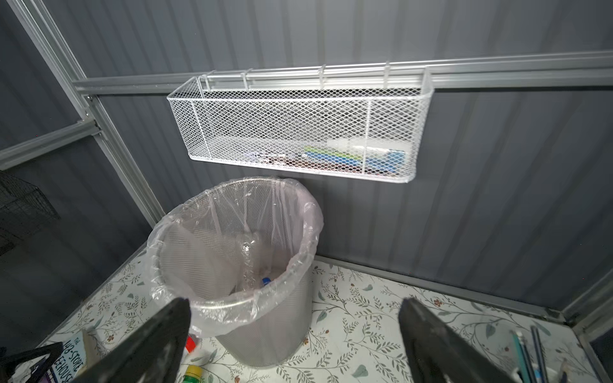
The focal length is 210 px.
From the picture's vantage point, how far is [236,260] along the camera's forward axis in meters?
0.52

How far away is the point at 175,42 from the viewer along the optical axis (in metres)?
0.43

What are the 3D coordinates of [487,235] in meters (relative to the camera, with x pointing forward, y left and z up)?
(0.432, -0.387, -0.091)

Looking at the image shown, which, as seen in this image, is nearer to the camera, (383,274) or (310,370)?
(310,370)

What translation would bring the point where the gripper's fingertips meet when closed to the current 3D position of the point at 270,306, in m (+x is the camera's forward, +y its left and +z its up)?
(0.159, 0.028, -0.081)

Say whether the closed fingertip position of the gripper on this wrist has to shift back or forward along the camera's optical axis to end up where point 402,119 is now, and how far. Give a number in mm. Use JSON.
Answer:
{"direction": "forward", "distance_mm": 158}

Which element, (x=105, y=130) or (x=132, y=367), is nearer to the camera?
(x=132, y=367)

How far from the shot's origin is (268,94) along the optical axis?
38.9 cm

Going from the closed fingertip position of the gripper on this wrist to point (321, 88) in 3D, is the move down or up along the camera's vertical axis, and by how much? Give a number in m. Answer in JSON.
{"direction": "up", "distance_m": 0.203}

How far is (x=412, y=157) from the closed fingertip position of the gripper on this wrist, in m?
0.25

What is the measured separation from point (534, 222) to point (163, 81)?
779mm

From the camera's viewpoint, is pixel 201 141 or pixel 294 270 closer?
pixel 294 270

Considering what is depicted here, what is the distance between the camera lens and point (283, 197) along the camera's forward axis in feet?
1.46

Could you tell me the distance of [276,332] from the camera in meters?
0.36

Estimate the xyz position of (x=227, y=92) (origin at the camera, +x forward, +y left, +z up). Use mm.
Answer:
(413, 130, 171)

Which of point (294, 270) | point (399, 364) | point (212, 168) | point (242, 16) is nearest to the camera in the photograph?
point (294, 270)

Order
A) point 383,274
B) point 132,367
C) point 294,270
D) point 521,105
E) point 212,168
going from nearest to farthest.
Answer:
1. point 132,367
2. point 294,270
3. point 521,105
4. point 383,274
5. point 212,168

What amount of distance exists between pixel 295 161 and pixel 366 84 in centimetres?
15.6

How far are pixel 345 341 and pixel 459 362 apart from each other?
1.563 ft

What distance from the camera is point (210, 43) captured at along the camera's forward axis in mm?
404

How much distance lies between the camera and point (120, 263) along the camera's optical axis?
0.74 meters

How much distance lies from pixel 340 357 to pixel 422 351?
0.45 metres

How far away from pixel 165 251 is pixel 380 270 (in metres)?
0.51

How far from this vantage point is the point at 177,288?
297 millimetres

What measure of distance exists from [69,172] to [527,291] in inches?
45.83

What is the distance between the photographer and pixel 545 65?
267 millimetres

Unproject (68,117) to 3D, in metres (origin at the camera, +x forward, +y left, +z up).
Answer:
(0.573, 0.606, 0.175)
